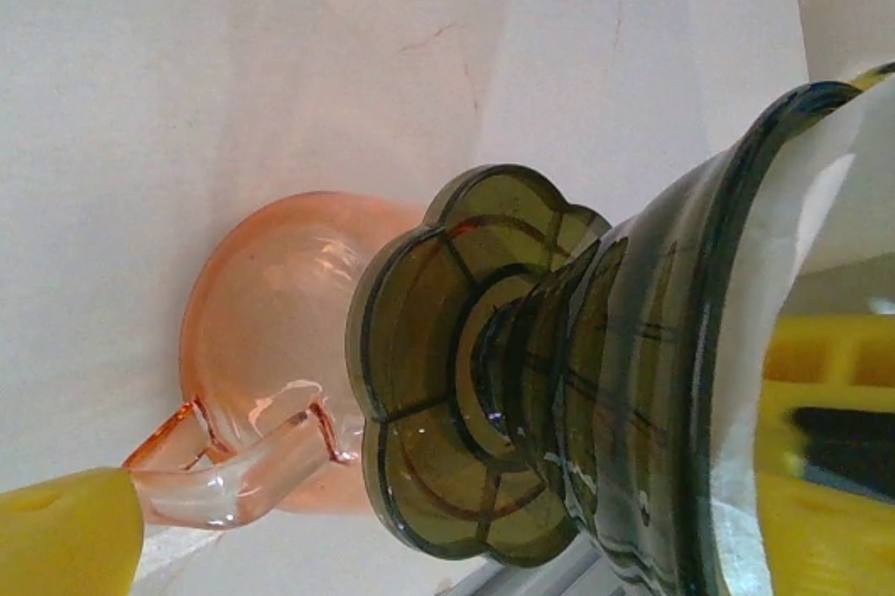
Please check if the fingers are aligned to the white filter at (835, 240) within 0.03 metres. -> Nope
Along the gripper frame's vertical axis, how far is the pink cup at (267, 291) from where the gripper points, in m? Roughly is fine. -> down: 0.03
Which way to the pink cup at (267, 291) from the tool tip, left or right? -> left
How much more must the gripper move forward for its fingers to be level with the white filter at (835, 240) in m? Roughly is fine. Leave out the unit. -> 0.03
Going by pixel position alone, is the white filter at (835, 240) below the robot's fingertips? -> Nope
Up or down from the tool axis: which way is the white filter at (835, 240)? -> up
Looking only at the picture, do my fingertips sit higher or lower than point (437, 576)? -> Higher
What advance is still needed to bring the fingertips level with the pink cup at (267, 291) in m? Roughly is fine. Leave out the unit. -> 0.12
